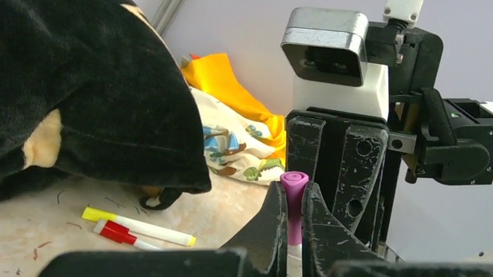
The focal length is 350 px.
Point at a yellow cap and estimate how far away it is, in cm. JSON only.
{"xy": [93, 215], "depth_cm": 34.2}
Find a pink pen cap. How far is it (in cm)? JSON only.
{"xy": [293, 179], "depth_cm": 13.8}
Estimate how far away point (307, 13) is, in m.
0.176
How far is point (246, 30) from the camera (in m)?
0.778
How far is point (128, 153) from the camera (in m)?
0.314
